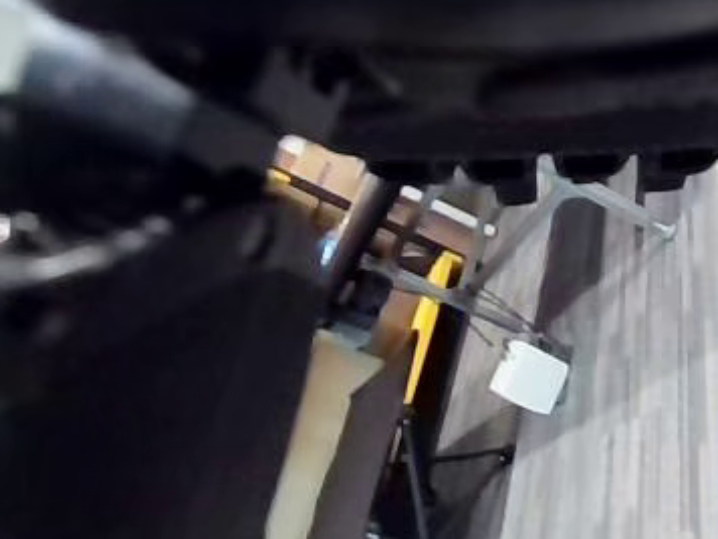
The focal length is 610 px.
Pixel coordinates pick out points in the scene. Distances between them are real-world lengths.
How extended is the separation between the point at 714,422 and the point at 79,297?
113.5cm

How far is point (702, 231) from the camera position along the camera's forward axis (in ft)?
3.93

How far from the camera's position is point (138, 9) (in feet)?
0.18

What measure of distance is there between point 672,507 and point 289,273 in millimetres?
1140

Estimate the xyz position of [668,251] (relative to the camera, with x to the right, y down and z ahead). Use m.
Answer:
(0.699, -0.040, 1.284)

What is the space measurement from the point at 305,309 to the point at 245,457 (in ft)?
0.06

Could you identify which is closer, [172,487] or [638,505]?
[172,487]

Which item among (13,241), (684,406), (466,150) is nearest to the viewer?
(13,241)

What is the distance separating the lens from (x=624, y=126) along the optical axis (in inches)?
2.74

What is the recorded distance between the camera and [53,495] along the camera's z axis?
0.06 meters

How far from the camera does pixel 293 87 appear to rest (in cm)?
6.1

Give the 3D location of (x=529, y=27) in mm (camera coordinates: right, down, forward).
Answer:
(15, -21, 52)

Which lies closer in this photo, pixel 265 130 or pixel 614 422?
pixel 265 130

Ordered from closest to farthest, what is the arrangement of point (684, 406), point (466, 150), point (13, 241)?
point (13, 241) < point (466, 150) < point (684, 406)

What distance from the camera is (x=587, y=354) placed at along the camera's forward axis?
144.2cm

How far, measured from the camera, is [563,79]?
0.06 m

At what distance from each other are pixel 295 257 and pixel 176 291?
1.5 cm

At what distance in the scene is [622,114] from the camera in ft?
0.22

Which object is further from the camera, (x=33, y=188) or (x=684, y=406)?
(x=684, y=406)

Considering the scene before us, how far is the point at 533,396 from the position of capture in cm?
159.5

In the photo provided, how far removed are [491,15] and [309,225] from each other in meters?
0.03

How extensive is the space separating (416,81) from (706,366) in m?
1.17

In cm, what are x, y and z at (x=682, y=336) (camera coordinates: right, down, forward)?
(64.4, 13.5, 112.4)
